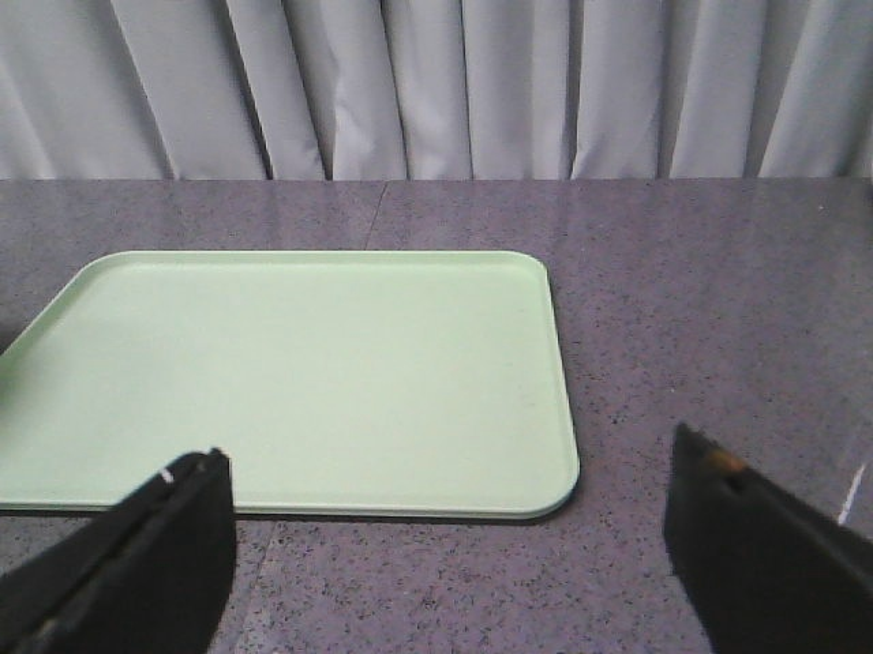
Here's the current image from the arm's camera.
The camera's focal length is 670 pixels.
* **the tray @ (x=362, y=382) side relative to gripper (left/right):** left
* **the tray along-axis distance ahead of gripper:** 296 millimetres
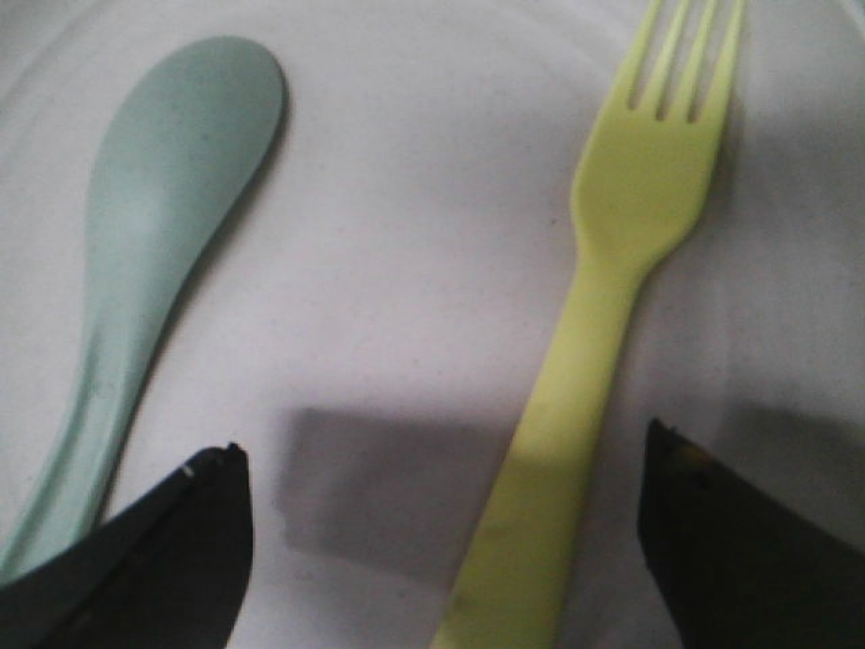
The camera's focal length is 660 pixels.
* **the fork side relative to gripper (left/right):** right
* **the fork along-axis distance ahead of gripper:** 37 millimetres
